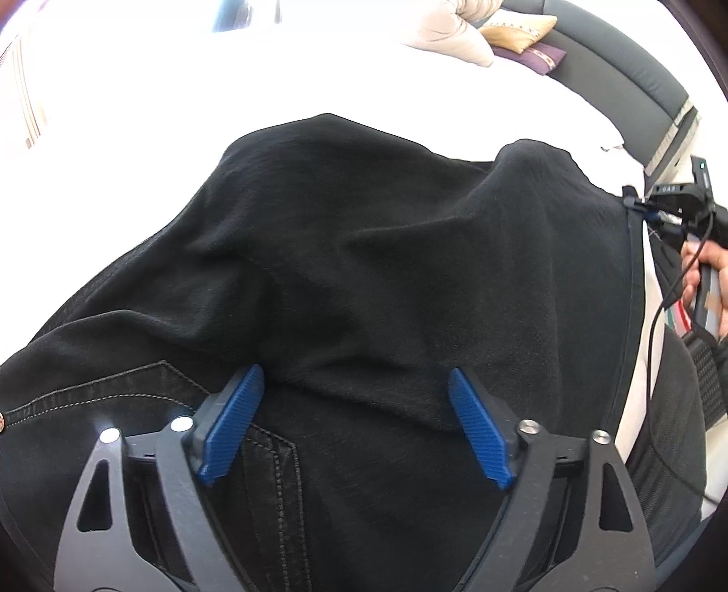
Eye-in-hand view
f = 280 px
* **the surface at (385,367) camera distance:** 125mm
